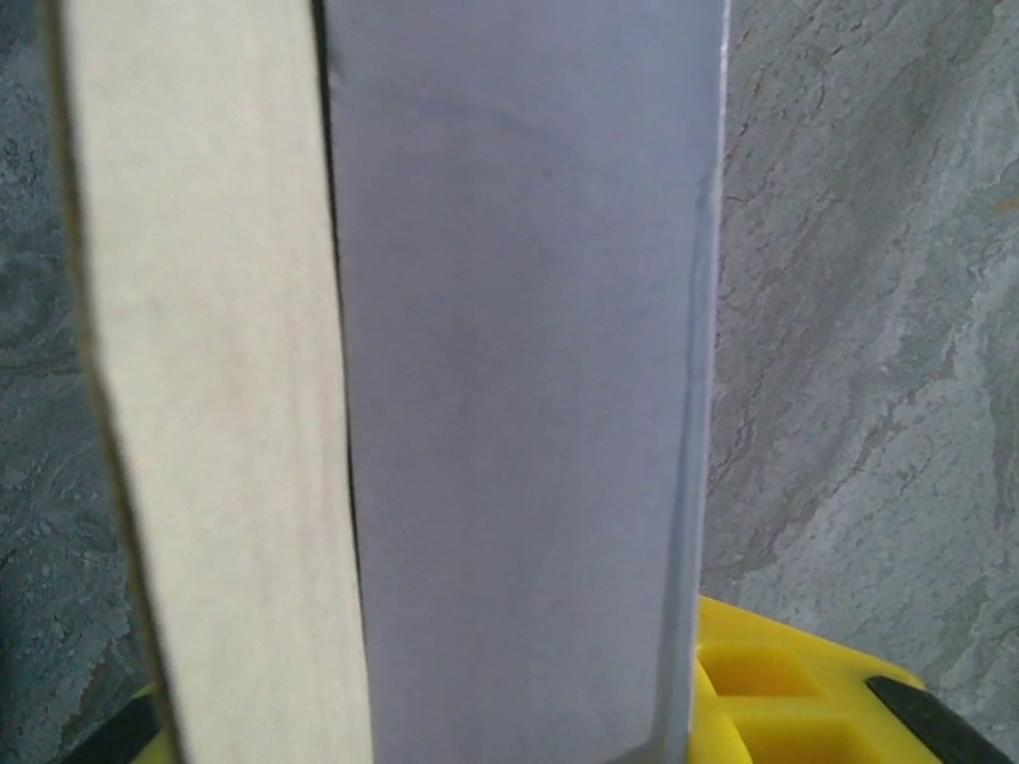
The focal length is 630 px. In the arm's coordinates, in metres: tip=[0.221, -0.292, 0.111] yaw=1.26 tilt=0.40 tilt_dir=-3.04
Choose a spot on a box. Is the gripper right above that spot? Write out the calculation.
Box: pixel (510, 350)
Spot straight below the gripper: (580, 473)
Gap right in the picture ≈ 0.006 m, ignoring height (the point only appears left of the landing spot because of the viewpoint)
Gap up in the picture ≈ 0.042 m
Picture right, in the arm's axes = (cos(yaw), sin(yaw)) = (cos(1.26), sin(1.26)) = (0.306, 0.952)
Picture up, in the arm's axes = (-sin(yaw), cos(yaw)) = (-0.952, 0.306)
Move = gap right * picture right + gap up * picture up = 0.006 * (0.306, 0.952) + 0.042 * (-0.952, 0.306) = (-0.038, 0.019) m
Goal = tip + move = (0.221, -0.292) + (-0.038, 0.019) = (0.183, -0.273) m
Length of the move = sqrt((-0.038)^2 + 0.019^2) = 0.042 m
Lined up (within 0.02 m)? 0.042 >= 0.02, so no
